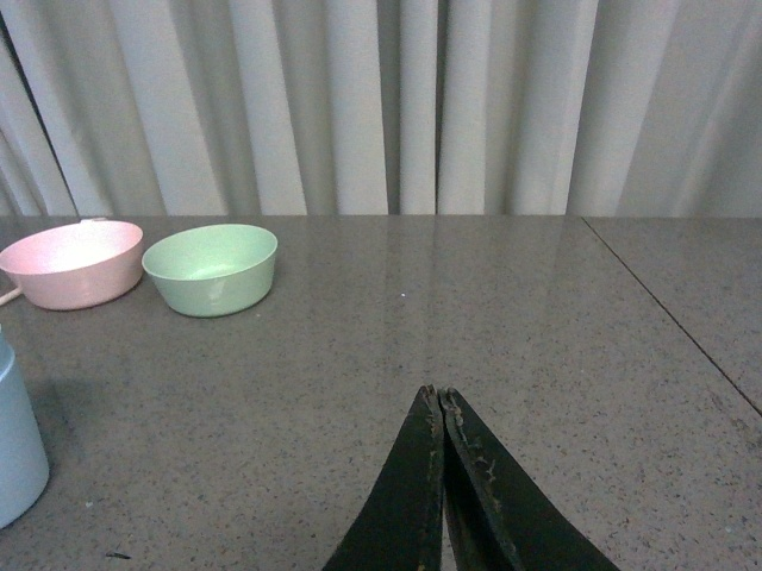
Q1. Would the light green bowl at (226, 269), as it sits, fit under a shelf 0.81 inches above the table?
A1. no

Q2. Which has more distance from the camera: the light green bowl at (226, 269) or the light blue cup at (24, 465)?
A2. the light green bowl

